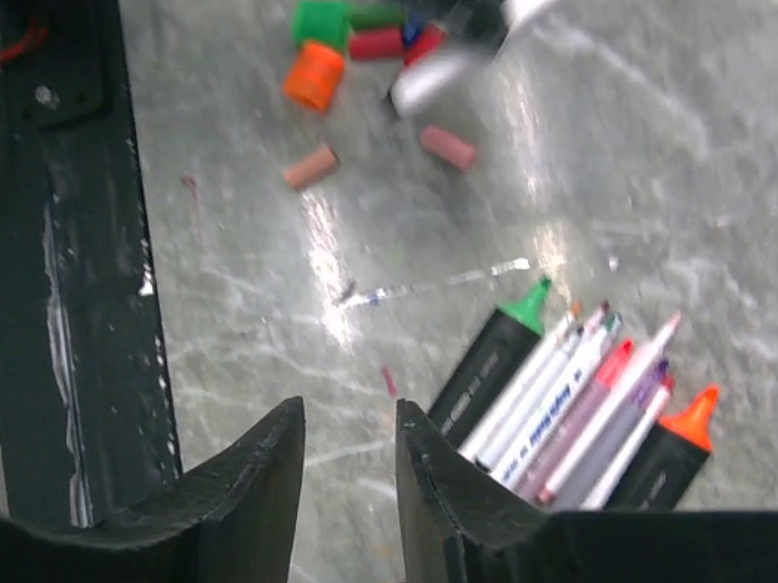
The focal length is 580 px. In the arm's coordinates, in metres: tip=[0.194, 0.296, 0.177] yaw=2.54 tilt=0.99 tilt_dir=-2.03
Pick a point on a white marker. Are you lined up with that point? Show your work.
White marker: at (587, 358)
Going straight down, the gripper lands at: (426, 406)
Gap right in the picture ≈ 0.080 m
Gap up in the picture ≈ 0.022 m
Picture right, in the arm's axes = (cos(yaw), sin(yaw)) = (cos(2.54), sin(2.54)) = (-0.824, 0.566)
Picture up, in the arm's axes = (-sin(yaw), cos(yaw)) = (-0.566, -0.824)
Move = gap right × picture right + gap up × picture up = 0.080 × (-0.824, 0.566) + 0.022 × (-0.566, -0.824) = (-0.078, 0.027) m
Target = tip + move = (0.194, 0.296) + (-0.078, 0.027) = (0.116, 0.323) m
Length of the move = √((-0.078)² + 0.027²) = 0.083 m
Lined up (within 0.02 m)? 0.083 ≥ 0.02, so no
